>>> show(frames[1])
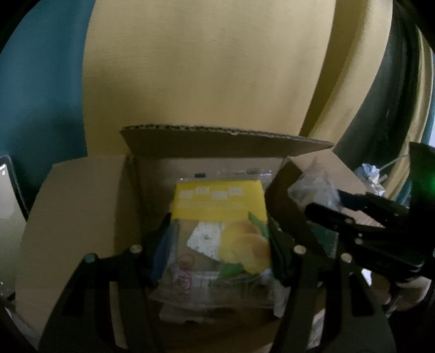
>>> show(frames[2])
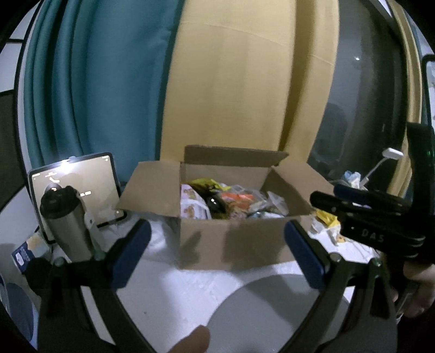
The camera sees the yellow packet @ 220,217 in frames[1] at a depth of 9.9 centimetres.
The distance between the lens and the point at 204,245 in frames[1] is 8.8 centimetres.
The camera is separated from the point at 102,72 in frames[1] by 10.9 centimetres.
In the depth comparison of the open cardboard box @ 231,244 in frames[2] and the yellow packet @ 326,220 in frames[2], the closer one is the open cardboard box.
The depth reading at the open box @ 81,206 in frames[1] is 11.4 centimetres.
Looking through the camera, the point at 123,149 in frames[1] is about 18.1 centimetres away.
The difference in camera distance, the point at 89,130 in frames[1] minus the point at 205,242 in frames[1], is 5.6 centimetres.
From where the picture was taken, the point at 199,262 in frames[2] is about 26.6 centimetres away.
